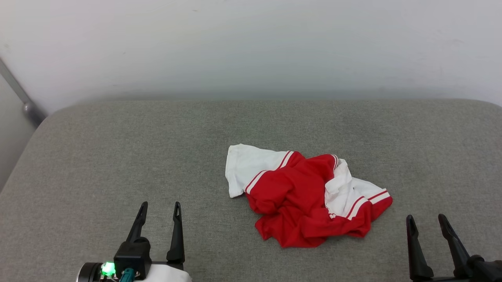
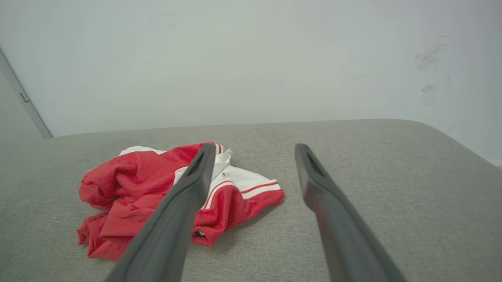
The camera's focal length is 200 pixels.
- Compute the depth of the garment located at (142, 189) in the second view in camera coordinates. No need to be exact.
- about 0.23 meters
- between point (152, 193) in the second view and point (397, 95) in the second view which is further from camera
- point (397, 95) in the second view
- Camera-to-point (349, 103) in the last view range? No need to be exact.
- about 0.62 meters
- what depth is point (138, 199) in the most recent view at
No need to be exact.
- about 0.23 meters
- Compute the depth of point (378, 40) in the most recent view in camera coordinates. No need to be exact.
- about 0.54 meters
